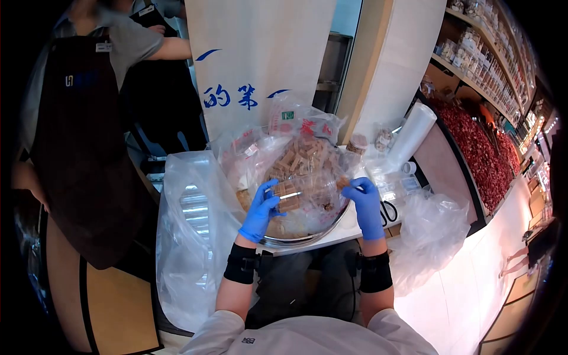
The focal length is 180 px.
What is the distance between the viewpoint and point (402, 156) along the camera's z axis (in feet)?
2.300

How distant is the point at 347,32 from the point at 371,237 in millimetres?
764

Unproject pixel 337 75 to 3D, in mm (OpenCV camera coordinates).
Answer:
(231, -459, 719)

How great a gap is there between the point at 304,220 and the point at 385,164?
0.476 m

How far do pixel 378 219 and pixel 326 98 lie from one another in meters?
0.670

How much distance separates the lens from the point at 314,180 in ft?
1.819

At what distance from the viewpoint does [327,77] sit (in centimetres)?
77.5

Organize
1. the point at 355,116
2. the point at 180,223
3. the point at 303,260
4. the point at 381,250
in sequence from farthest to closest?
the point at 355,116 > the point at 303,260 > the point at 180,223 > the point at 381,250

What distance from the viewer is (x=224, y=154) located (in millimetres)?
590

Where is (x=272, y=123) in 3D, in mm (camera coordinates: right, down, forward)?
(-57, -195, 658)

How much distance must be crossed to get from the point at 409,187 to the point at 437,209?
24.6 cm

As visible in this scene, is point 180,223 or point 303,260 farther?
point 303,260

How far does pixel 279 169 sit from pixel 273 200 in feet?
0.615

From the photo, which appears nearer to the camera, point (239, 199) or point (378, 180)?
point (239, 199)

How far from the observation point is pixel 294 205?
43.5cm

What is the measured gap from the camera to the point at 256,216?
414mm

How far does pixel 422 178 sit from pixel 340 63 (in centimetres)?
63.2

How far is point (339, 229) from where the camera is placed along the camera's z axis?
556 mm

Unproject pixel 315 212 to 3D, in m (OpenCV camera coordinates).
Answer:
(0.087, 0.112, 0.552)

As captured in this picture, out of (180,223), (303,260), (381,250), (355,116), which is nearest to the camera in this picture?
(381,250)

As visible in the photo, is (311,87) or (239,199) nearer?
(239,199)

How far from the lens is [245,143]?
0.666 metres

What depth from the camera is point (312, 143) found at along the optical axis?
0.606 meters
